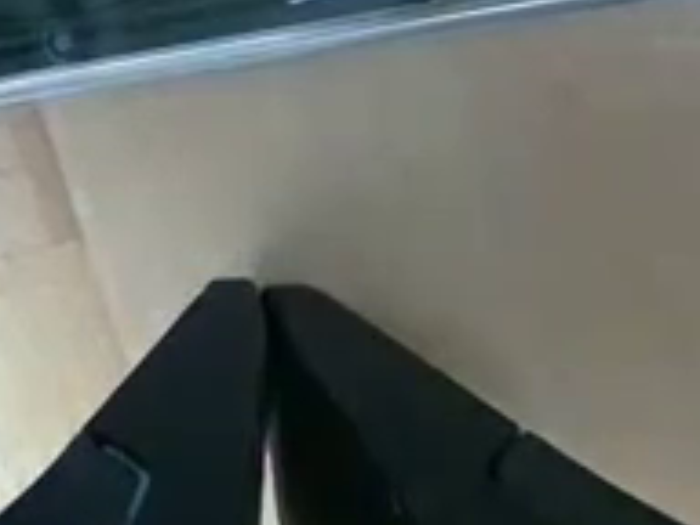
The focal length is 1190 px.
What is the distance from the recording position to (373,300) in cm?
8.5

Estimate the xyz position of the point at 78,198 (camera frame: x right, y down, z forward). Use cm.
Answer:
(-2.3, -0.5, 9.6)

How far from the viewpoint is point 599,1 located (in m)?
0.069

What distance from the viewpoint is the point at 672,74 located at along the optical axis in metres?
0.069

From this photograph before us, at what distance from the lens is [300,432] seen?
92mm

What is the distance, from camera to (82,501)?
2.57 inches

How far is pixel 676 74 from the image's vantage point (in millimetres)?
69

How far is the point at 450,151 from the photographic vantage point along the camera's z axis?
0.078 meters

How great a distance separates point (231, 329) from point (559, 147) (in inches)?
1.25

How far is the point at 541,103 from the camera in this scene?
0.239 ft

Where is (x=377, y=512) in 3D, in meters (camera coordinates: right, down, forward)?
(0.001, 0.015, 0.076)

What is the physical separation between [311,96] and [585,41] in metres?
0.020

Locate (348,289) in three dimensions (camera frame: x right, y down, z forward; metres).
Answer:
(0.000, 0.002, 0.086)

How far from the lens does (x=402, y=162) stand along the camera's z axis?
3.14 inches
